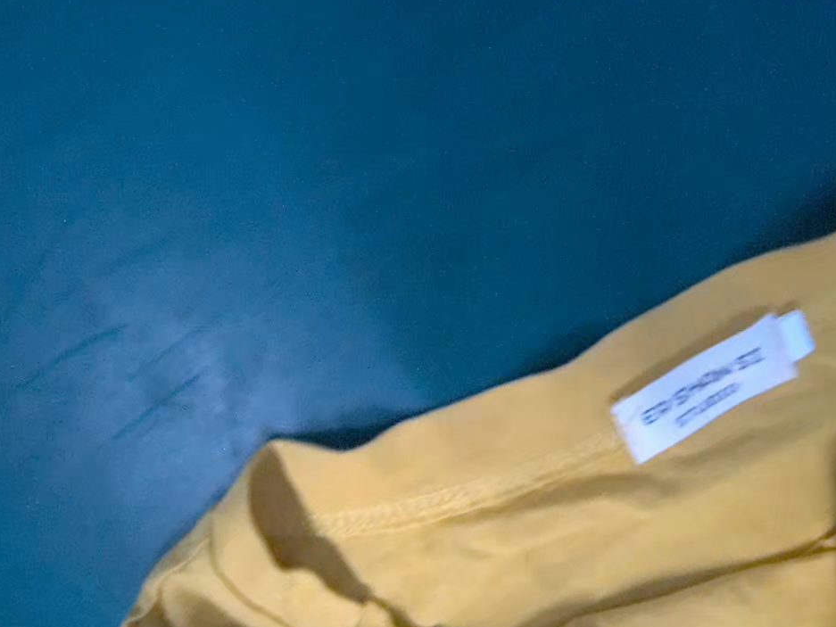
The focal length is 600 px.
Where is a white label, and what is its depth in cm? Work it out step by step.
Pixel: (739, 367)
Endpoints: (623, 435), (785, 343)
Size in the image = sqrt((785 - 623)^2 + (435 - 343)^2) = 186 px
Physical size ≈ 4.2 cm
Distance = focal length * physical size / size in the image = 600 * 4.2 / 186 = 13.5 cm
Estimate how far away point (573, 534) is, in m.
0.149
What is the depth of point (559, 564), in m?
0.151
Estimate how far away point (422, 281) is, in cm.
13.2
